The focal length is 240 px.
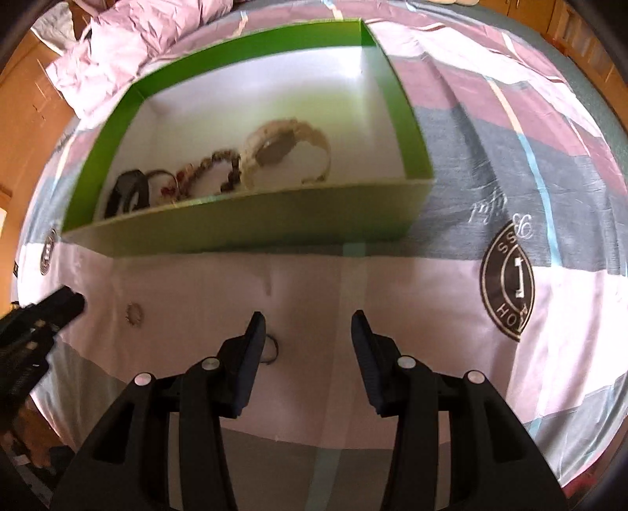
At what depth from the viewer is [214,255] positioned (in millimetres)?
170

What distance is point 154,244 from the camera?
152mm

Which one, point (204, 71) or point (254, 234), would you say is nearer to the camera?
point (254, 234)

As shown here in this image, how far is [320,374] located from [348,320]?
0.126 ft

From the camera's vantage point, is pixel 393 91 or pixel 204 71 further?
pixel 204 71

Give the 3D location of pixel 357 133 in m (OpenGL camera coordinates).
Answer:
(0.041, 0.104, -0.184)

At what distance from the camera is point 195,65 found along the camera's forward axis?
180 millimetres

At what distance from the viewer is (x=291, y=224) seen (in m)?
0.129

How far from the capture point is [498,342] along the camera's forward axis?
12.0 centimetres

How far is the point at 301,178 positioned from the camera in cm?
17.4

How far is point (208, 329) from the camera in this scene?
157 mm

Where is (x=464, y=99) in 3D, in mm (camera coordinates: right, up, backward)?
(171, 174, -185)

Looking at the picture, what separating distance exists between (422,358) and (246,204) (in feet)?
0.448

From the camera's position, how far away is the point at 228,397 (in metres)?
0.064

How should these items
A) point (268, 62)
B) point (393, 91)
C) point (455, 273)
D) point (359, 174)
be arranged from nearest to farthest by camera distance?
point (393, 91) → point (455, 273) → point (359, 174) → point (268, 62)

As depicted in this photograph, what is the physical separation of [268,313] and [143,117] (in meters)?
0.288

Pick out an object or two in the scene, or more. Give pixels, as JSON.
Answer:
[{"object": "dark ring", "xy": [271, 348]}]

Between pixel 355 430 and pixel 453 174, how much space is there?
0.201 metres
